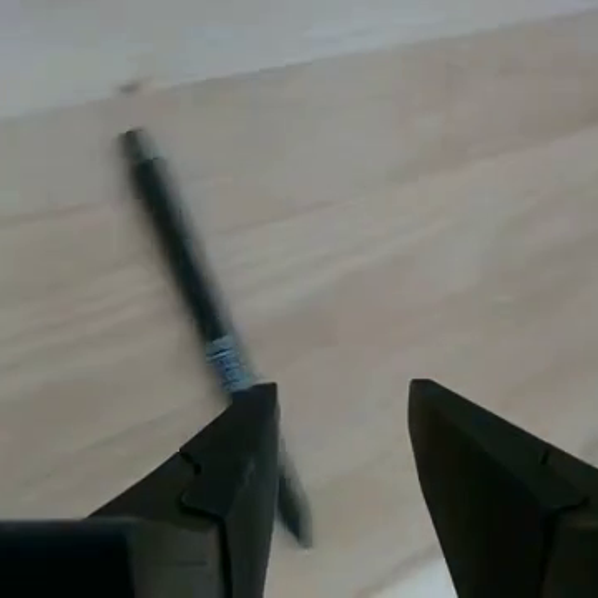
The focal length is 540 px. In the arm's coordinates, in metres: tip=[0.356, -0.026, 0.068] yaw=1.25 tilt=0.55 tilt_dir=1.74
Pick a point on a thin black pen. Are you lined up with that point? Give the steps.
Thin black pen: at (190, 278)
Where the gripper would land: (215, 344)
Gap right in the picture ≈ -0.008 m
Gap up in the picture ≈ 0.022 m
Picture right, in the arm's axes = (cos(yaw), sin(yaw)) = (cos(1.25), sin(1.25)) = (0.315, 0.949)
Picture up, in the arm's axes = (-sin(yaw), cos(yaw)) = (-0.949, 0.315)
Move = gap right × picture right + gap up × picture up = -0.008 × (0.315, 0.949) + 0.022 × (-0.949, 0.315) = (-0.023, -0.001) m
Goal = tip + move = (0.356, -0.026) + (-0.023, -0.001) = (0.333, -0.027) m
Length of the move = √((-0.023)² + (-0.001)²) = 0.023 m
Lined up (within 0.02 m)? 0.023 ≥ 0.02, so no
